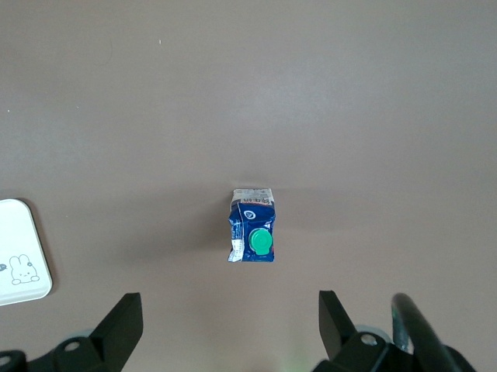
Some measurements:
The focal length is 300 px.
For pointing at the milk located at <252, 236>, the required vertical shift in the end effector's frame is down.
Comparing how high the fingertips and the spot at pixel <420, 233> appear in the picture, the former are lower.
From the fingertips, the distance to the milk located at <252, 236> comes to 252 mm.
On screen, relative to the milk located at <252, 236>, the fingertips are lower.
